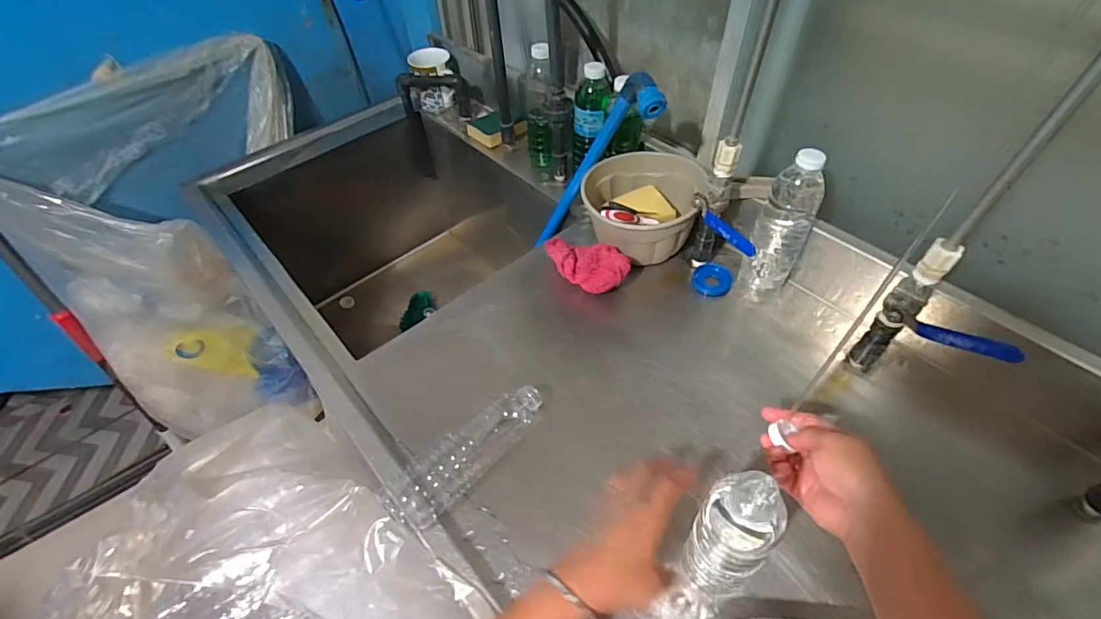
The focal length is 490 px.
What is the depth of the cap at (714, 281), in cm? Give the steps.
Edges: (690, 279), (734, 279)
Physical span ~ 6.3 cm
Span in pixels = 734 - 690 = 44 px
Distance from the camera = focal length * physical span / span in pixels = 490 * 6.3 / 44 = 70.2 cm
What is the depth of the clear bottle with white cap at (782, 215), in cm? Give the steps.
Edges: (815, 147), (753, 299)
Physical span ~ 21.4 cm
Span in pixels = sqrt((815 - 753)**2 + (299 - 147)**2) = 164 px
Distance from the camera = focal length * physical span / span in pixels = 490 * 21.4 / 164 = 63.9 cm
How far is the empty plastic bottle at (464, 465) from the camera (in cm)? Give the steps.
Edges: (398, 515), (540, 390)
Physical span ~ 21.4 cm
Span in pixels = sqrt((540 - 398)**2 + (515 - 390)**2) = 189 px
Distance from the camera = focal length * physical span / span in pixels = 490 * 21.4 / 189 = 55.5 cm
